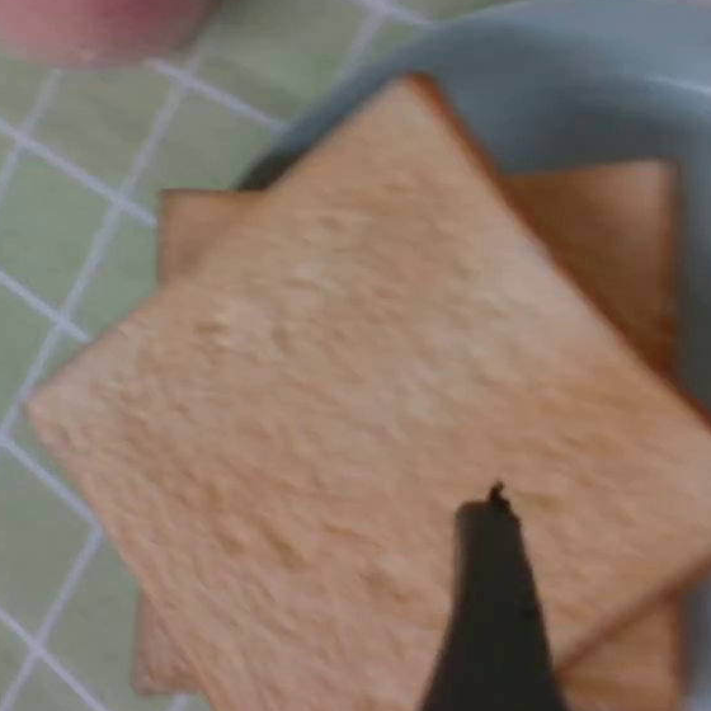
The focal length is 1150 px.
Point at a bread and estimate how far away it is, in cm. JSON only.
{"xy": [312, 399], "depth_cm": 24.0}
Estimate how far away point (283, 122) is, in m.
0.314
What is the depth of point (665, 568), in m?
0.210
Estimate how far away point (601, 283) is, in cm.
23.7
